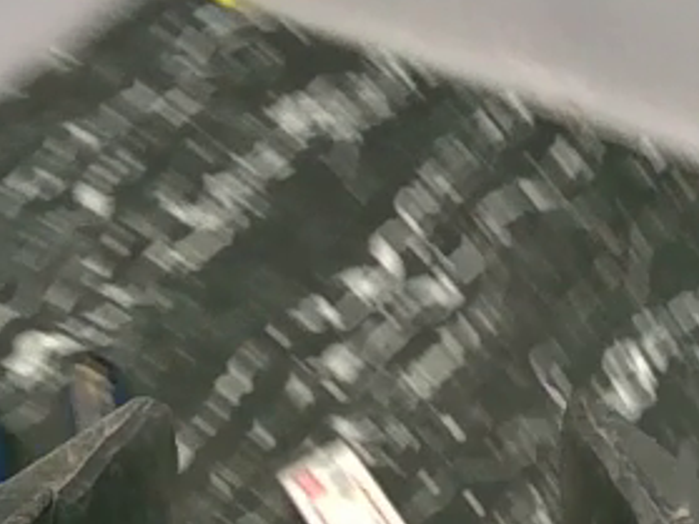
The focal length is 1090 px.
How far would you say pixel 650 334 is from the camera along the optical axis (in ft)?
1.947

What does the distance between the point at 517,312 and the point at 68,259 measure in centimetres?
29.7

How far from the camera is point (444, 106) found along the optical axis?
771mm

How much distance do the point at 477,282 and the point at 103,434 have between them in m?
0.527

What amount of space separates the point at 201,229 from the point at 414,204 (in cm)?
14.0

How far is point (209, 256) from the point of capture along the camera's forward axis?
2.289 feet

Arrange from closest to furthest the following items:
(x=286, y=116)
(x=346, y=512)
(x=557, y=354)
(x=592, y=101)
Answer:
(x=346, y=512) → (x=557, y=354) → (x=592, y=101) → (x=286, y=116)

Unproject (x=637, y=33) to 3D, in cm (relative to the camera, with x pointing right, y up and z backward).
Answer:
(18.7, 14.7, -69.6)

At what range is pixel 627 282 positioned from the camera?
2.050 feet

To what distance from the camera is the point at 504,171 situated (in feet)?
2.331

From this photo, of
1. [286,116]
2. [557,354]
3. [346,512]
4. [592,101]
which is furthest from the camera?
[286,116]

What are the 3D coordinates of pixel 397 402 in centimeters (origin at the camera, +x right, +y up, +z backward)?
(2.7, -7.6, -58.9)

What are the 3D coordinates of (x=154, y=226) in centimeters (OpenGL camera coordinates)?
(-12.8, 2.3, -72.8)

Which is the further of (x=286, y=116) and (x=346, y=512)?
(x=286, y=116)

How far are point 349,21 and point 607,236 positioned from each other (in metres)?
0.312

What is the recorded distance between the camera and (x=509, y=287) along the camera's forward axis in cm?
63.6

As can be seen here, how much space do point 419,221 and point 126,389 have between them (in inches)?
8.15

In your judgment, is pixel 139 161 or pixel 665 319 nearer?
pixel 665 319

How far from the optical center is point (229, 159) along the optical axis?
76.9cm

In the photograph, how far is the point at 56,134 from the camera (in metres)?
0.821

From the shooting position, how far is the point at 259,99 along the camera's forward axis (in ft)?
2.666

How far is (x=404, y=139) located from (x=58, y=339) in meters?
0.265
